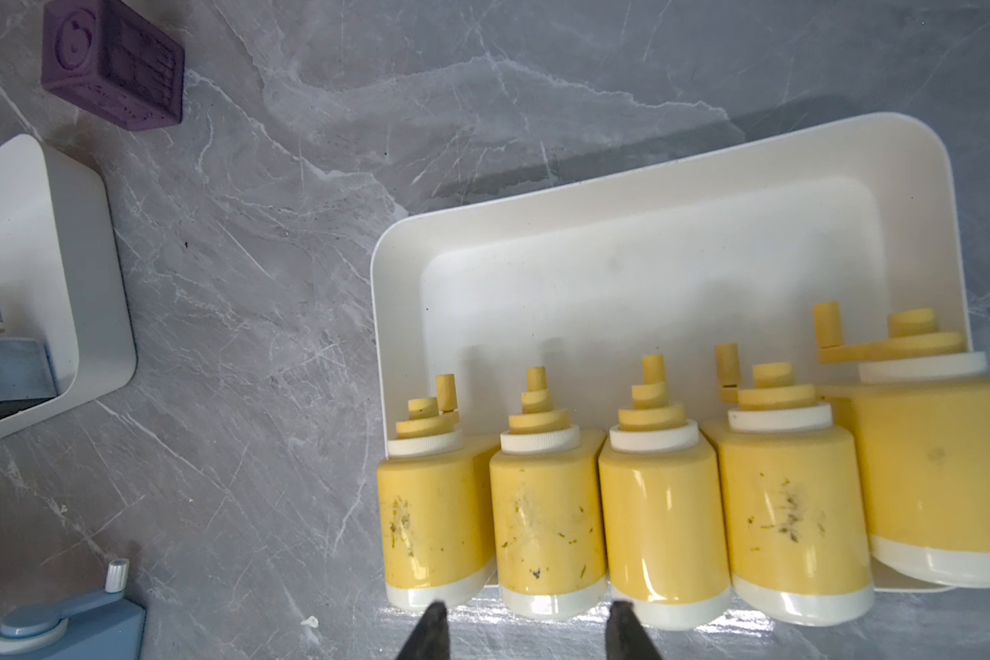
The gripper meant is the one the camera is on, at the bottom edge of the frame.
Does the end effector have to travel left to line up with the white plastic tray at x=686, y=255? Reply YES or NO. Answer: NO
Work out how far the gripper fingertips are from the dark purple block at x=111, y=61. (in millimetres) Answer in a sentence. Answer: Right now, the dark purple block at x=111, y=61 is 428 mm from the gripper tips.
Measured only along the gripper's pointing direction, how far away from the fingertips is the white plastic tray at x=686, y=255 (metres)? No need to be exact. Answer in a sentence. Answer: Counting only the direction the gripper points, the white plastic tray at x=686, y=255 is ahead of the jaw tips by 0.18 m.
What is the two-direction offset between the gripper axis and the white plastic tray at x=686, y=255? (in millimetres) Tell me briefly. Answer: It's 84 mm to the right and 32 mm up.
